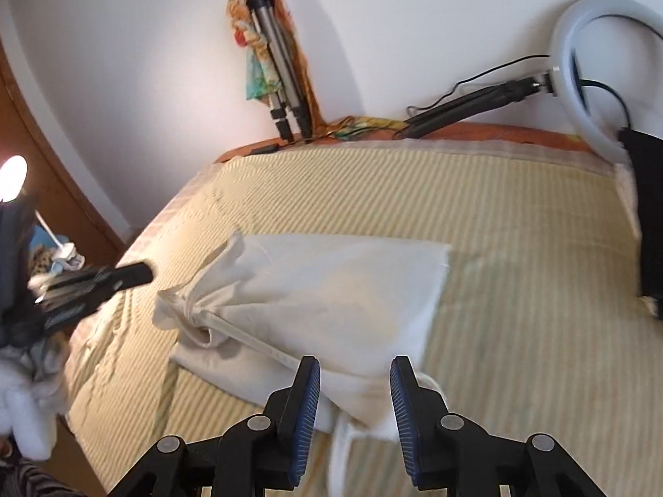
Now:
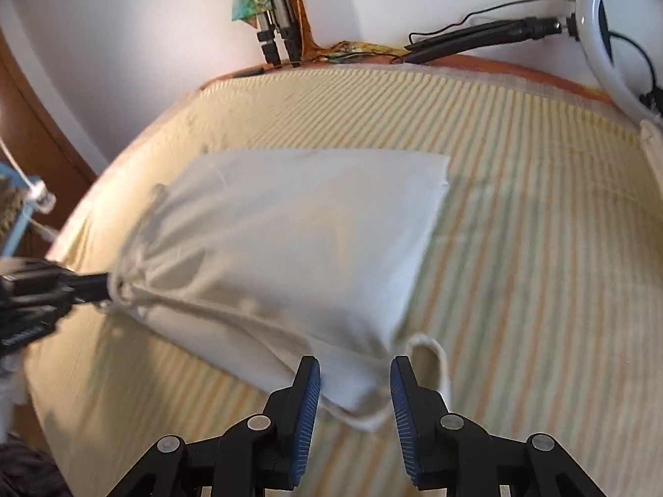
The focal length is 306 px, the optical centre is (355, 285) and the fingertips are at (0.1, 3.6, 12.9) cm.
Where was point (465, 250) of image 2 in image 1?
[462, 315]
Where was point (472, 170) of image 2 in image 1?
[467, 246]
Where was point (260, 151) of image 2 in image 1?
[291, 235]
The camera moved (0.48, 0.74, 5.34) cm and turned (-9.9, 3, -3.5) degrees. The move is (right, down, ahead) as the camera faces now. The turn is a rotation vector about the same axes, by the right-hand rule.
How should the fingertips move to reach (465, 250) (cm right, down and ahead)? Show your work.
Match in image 1: (462, 315)
Lens distortion: small
With the camera's turn undone = (462, 315) rotated by (9.9, -3, 3.5) degrees = (444, 268)
Shift in x = 444 - 465 = -21 px
Pixels from centre = 444 - 355 = 89 px
Depth = (focal length * move right - pixels from centre * move ahead) / shift = (306 * 0.48 - 89 * 5.34) / (-21) = (146.88 - 475.26) / (-21) = -328.38 / (-21) = 15.6 cm
Right of the camera ≈ 5.9 cm
Down from the camera ≈ -1.9 cm
Offset = (right, down, depth) - fingertips = (5.9, -1.9, 15.6) - (0.1, 3.6, 12.9) = (5.8, -5.5, 2.7) cm
Is that point where the fingertips would close? no
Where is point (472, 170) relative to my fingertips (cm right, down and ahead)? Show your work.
Match in image 1: (467, 246)
Lens distortion: too large to triangulate
Depth by eye ≈ 18.5 cm
Right of the camera ≈ 7.9 cm
Down from the camera ≈ -7.7 cm
Offset = (right, down, depth) - fingertips = (7.9, -7.7, 18.5) - (0.1, 3.6, 12.9) = (7.8, -11.3, 5.6) cm
Is that point where the fingertips would close? no
